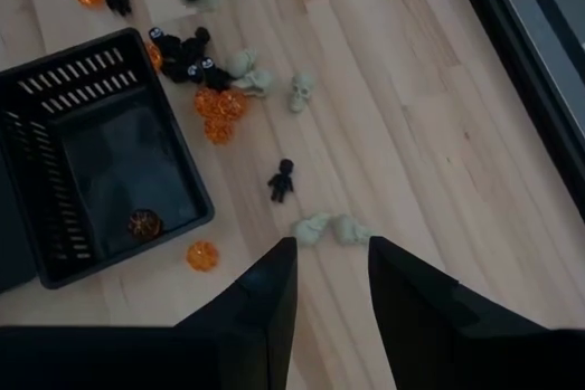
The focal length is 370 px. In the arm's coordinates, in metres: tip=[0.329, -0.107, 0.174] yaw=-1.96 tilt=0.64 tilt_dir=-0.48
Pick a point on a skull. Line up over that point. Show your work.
Skull: at (304, 82)
Spot straight below the gripper: (294, 279)
Error right in the image ≈ 0.007 m
Error up in the image ≈ 0.159 m
Image right, in the arm's axes = (cos(yaw), sin(yaw)) = (cos(-1.96), sin(-1.96)) = (-0.379, -0.925)
Image up, in the arm's axes = (-sin(yaw), cos(yaw)) = (0.925, -0.379)
Move = error right × image right + error up × image up = 0.007 × (-0.379, -0.925) + 0.159 × (0.925, -0.379) = (0.144, -0.067) m
Target = tip + move = (0.329, -0.107) + (0.144, -0.067) = (0.473, -0.174) m
Length of the move = √(0.144² + (-0.067)²) = 0.159 m
Already lined up (within 0.02 m)? 0.159 ≥ 0.02, so no
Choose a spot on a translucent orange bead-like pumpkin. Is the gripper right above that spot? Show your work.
Translucent orange bead-like pumpkin: at (201, 255)
Spot straight below the gripper: (294, 279)
Error right in the image ≈ -0.070 m
Error up in the image ≈ 0.017 m
Image right, in the arm's axes = (cos(yaw), sin(yaw)) = (cos(-1.96), sin(-1.96)) = (-0.379, -0.925)
Image up, in the arm's axes = (-sin(yaw), cos(yaw)) = (0.925, -0.379)
Move = error right × image right + error up × image up = -0.070 × (-0.379, -0.925) + 0.017 × (0.925, -0.379) = (0.042, 0.058) m
Target = tip + move = (0.329, -0.107) + (0.042, 0.058) = (0.371, -0.049) m
Length of the move = √(0.042² + 0.058²) = 0.072 m
Lined up (within 0.02 m)? 0.072 ≥ 0.02, so no
